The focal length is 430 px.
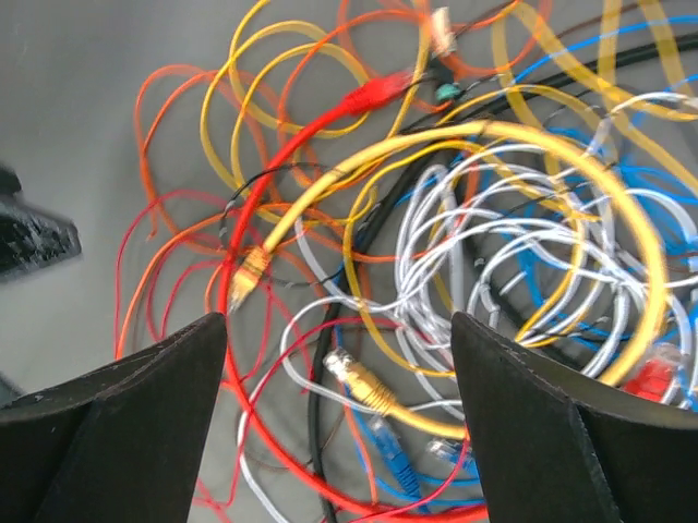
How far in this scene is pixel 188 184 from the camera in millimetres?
253

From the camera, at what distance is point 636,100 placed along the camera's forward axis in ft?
0.684

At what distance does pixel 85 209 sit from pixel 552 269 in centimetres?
27.4

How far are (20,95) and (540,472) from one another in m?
0.343

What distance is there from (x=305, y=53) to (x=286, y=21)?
23mm

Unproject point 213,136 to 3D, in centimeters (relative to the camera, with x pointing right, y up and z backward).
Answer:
(-7.9, 7.5, -24.9)

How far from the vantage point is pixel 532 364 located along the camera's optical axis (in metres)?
0.097

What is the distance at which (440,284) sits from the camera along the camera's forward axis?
227 mm

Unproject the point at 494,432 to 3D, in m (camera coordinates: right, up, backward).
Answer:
(0.037, -0.042, -0.107)

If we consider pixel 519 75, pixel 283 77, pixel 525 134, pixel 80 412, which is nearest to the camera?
pixel 80 412

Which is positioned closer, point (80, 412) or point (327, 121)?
point (80, 412)

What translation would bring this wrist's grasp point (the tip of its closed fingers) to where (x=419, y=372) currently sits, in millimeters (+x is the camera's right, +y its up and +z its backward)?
(41, -37, -79)

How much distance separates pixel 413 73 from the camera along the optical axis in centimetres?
22.5

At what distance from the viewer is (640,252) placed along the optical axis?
0.677 ft

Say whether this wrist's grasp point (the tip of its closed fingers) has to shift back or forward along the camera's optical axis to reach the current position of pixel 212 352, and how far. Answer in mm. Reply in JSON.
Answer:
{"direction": "back", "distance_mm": 18}

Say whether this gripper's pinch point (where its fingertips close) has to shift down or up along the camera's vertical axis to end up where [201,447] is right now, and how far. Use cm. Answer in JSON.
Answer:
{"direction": "down", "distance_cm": 3.2}

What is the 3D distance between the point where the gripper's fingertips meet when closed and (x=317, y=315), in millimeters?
94

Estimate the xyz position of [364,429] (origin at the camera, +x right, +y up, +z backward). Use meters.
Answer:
(0.009, -0.092, -0.238)

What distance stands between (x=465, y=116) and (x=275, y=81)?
0.108 meters

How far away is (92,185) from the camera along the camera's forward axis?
263 millimetres

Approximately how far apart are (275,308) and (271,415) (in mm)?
63

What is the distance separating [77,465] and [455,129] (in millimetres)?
186

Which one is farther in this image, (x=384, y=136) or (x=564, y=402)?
(x=384, y=136)

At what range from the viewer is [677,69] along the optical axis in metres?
0.207

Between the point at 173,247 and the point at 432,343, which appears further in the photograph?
the point at 173,247

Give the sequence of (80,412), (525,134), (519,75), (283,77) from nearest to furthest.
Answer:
(80,412) → (525,134) → (519,75) → (283,77)

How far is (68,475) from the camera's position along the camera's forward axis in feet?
0.207
